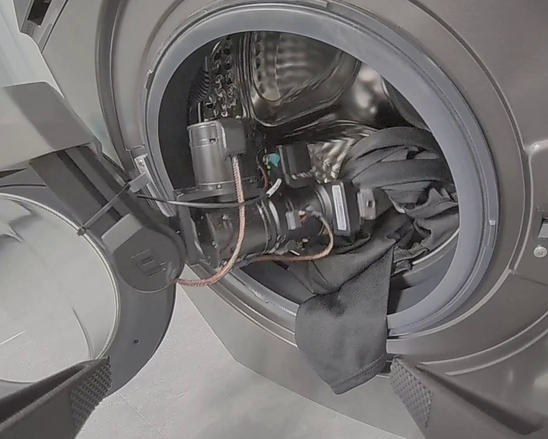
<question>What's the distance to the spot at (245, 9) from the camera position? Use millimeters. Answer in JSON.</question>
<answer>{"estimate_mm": 154}</answer>
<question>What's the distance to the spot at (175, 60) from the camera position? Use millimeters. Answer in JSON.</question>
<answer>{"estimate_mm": 205}</answer>
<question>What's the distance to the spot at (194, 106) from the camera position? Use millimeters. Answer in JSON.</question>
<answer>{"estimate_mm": 311}</answer>
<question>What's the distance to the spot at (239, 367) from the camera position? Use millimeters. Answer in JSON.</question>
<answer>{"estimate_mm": 672}</answer>
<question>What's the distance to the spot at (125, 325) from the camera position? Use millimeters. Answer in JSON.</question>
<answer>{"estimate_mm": 382}</answer>
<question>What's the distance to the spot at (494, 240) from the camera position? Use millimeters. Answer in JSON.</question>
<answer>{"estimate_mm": 162}</answer>
